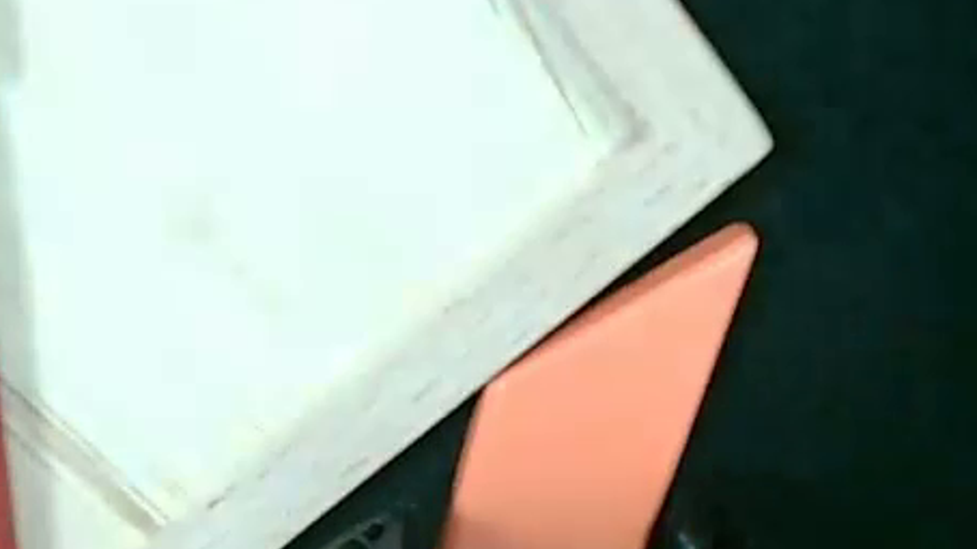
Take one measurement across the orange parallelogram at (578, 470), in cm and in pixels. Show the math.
Physical size ≈ 2.8 cm
Opposite edges: (469, 430), (663, 502)
Size in the image = sqrt((663 - 469)^2 + (502 - 430)^2) = 207 px
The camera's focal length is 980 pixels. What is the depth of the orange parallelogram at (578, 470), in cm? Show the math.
Distance from the camera = focal length * physical size / size in the image = 980 * 2.8 / 207 = 13.3 cm
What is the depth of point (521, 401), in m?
0.124
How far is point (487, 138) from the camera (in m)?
0.112
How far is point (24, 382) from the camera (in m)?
0.120
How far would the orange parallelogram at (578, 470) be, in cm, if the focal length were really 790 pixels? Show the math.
Distance from the camera = focal length * physical size / size in the image = 790 * 2.8 / 207 = 10.7 cm
